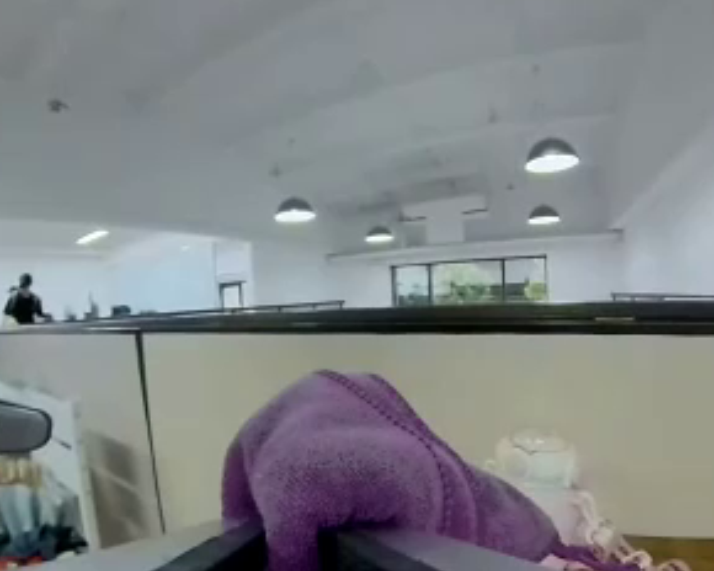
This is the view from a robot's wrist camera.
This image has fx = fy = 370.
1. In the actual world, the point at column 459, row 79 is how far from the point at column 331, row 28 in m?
~1.42 m
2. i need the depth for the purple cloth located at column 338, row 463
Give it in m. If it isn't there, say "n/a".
~0.09 m
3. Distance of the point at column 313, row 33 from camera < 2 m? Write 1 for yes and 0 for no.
0
